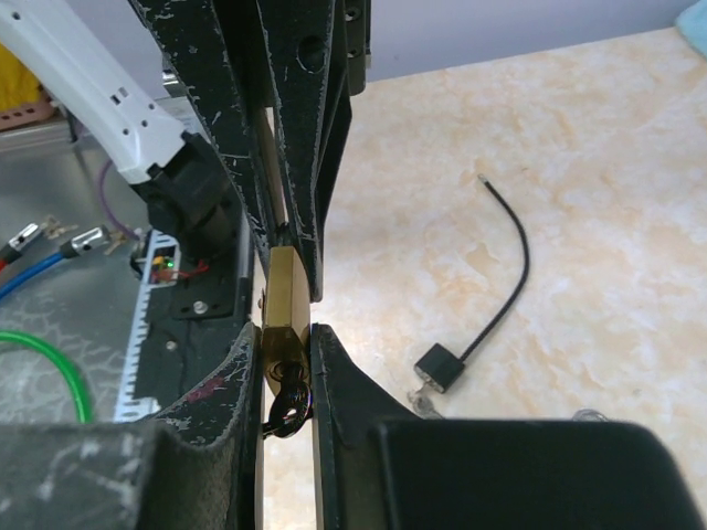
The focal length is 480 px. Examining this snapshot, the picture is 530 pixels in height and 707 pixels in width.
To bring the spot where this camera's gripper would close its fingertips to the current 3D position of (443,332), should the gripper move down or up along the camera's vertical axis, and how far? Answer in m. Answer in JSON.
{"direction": "down", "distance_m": 0.043}

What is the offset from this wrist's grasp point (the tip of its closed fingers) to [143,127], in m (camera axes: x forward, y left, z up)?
(0.258, 0.168, 0.143)

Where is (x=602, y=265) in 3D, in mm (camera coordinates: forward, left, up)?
(484, -240, -1)

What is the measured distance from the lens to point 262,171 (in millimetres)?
144

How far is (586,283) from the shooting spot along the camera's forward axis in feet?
1.563

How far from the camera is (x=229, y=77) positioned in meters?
0.124

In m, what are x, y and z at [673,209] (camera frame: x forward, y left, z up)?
(0.511, -0.321, 0.056)

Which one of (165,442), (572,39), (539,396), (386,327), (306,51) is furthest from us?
(572,39)

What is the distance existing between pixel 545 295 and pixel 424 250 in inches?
4.92

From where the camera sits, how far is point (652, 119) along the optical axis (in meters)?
0.582

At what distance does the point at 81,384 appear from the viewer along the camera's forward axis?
46.2 centimetres

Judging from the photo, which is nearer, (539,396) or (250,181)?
(250,181)

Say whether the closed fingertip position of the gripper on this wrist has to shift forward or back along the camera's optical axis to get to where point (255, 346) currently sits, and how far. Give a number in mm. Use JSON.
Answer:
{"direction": "back", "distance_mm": 28}

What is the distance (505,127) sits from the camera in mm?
606

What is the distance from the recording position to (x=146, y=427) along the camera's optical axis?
3.5 cm

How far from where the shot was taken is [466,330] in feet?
1.521

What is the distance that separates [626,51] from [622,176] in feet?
0.733

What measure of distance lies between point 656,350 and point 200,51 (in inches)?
17.78

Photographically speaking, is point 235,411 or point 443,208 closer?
point 235,411

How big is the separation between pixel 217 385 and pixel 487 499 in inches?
2.78

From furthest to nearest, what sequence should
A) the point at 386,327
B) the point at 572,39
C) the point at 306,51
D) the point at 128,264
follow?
the point at 572,39
the point at 128,264
the point at 386,327
the point at 306,51

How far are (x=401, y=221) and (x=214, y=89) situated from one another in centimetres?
42.9

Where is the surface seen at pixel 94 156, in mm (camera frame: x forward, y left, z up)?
(677, 386, 163)

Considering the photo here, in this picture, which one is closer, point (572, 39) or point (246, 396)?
point (246, 396)

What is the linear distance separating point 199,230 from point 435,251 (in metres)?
0.250

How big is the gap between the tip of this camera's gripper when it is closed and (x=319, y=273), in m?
0.024

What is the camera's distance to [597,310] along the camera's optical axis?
459 millimetres
